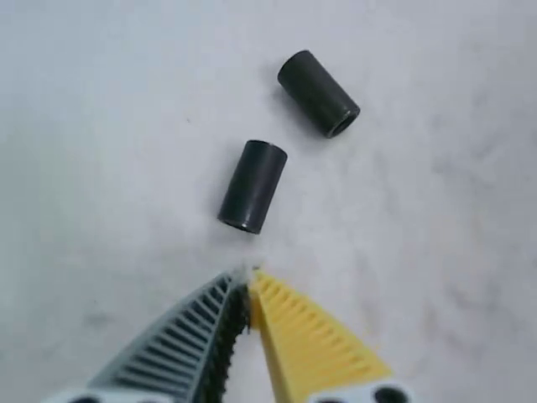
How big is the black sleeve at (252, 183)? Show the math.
Physical size ≈ 3.5 cm
Opposite edges: (237, 227), (268, 142)
Apparent size = sqrt((268 - 237)^2 + (227 - 142)^2) = 90 px
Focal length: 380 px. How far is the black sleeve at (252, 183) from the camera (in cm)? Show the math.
Depth = focal length * physical size / apparent size = 380 * 3.5 / 90 = 14.8 cm
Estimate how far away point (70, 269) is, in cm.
15.5
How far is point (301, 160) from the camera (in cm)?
16.1
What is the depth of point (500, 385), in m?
0.140
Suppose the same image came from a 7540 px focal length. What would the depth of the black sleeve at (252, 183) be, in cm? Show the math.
Depth = focal length * physical size / apparent size = 7540 * 3.5 / 90 = 293.2 cm
